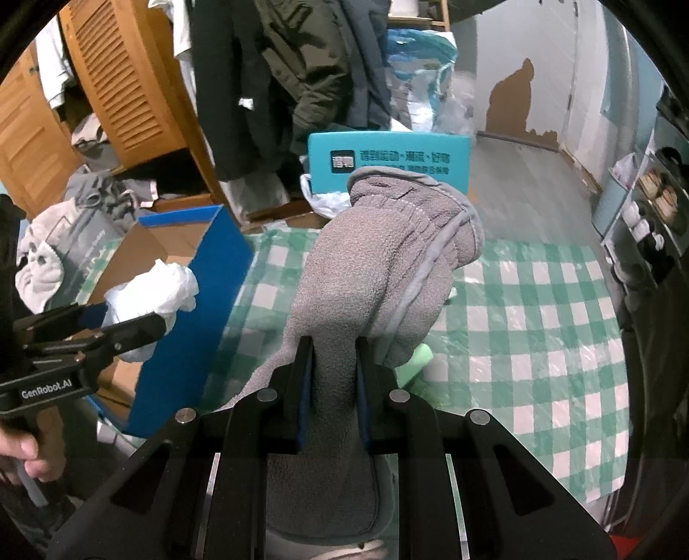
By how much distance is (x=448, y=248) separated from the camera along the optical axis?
132mm

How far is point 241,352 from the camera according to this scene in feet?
1.031

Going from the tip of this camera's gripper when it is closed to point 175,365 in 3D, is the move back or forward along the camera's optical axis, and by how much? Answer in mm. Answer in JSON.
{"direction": "forward", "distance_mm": 117}

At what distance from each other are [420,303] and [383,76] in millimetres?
483

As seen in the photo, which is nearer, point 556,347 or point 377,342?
point 377,342

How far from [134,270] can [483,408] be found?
579mm

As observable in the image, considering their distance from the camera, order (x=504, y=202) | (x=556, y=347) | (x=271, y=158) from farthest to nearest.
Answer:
(x=504, y=202) → (x=271, y=158) → (x=556, y=347)

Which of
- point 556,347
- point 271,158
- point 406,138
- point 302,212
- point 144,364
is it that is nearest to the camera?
point 144,364

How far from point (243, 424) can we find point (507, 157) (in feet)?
5.236

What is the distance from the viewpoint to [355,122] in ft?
1.650

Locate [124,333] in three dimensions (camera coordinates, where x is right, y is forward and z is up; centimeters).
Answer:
(-12.3, 11.8, -3.2)

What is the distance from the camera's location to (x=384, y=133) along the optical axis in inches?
18.30

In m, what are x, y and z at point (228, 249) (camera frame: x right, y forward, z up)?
(-0.144, 0.341, 0.040)

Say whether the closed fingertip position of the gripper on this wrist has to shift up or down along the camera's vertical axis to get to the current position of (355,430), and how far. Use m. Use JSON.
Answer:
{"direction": "down", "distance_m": 0.026}

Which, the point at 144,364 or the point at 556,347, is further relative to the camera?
the point at 556,347

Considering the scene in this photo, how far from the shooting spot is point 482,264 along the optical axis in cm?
34.1

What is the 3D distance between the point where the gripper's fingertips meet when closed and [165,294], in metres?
0.109

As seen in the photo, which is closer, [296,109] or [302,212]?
[296,109]

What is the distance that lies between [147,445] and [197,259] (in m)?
0.266

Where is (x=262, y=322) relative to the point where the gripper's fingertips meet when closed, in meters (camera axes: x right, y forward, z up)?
(-0.095, 0.209, -0.021)

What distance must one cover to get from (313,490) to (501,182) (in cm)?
131.9

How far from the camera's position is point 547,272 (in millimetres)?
308

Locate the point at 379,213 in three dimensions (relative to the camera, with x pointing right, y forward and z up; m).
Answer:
(0.023, 0.129, 0.033)

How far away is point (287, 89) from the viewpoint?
1.657ft

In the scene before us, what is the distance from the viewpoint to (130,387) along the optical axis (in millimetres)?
309

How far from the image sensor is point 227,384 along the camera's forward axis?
0.951 ft

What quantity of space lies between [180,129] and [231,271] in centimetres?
61.7
